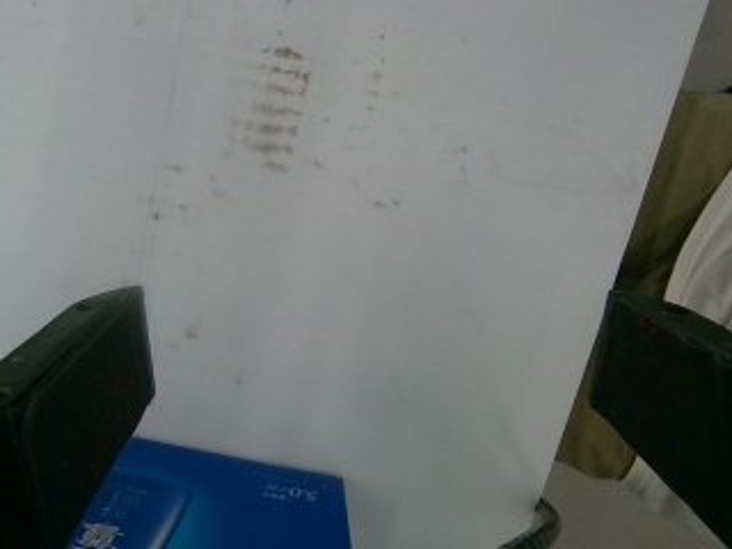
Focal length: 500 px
How far does the camera sit from the white board @ (351, 229)? Answer in a sentence.
The depth at the white board @ (351, 229) is 0.312 m.
Check: the reddish smudges @ (277, 108) nearer than 0.1 m to camera?
no
Give me the range from the camera to the spot at (508, 81). Answer in a sentence.
The distance between the camera and the spot at (508, 81) comes out to 0.314 m.
What is the depth value of the spot at (172, 401)? Answer in a sentence.
From where the picture was taken, the spot at (172, 401) is about 0.310 m away.
Depth estimate for the spot at (689, 367), please. Answer in a sentence.
The distance from the camera to the spot at (689, 367) is 0.078 m.
Tell me if the spot at (207, 60) is beyond 0.2 m from the camera.
yes
Does the spot at (110, 520) appear deeper in the image than the spot at (367, 390)?
no
